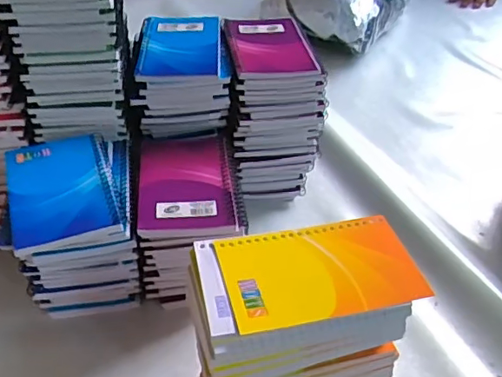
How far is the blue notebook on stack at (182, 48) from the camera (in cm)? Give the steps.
Opposite edges: (139, 51), (220, 51)
Actual size ≈ 8.5 cm
Size in the image = 220 − 139 = 81 px
Focal length ≈ 530 px
Depth = focal length × actual size / size in the image = 530 × 8.5 / 81 = 55.6 cm
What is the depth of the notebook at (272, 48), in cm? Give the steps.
Opposite edges: (224, 20), (321, 73)
Actual size ≈ 11.8 cm
Size in the image = √((321 − 224)² + (73 − 20)²) = 111 px
Depth = focal length × actual size / size in the image = 530 × 11.8 / 111 = 56.3 cm
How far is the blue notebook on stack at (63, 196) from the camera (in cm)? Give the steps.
Opposite edges: (8, 205), (112, 181)
Actual size ≈ 9.1 cm
Size in the image = √((112 − 8)² + (205 − 181)²) = 107 px
Depth = focal length × actual size / size in the image = 530 × 9.1 / 107 = 45.1 cm
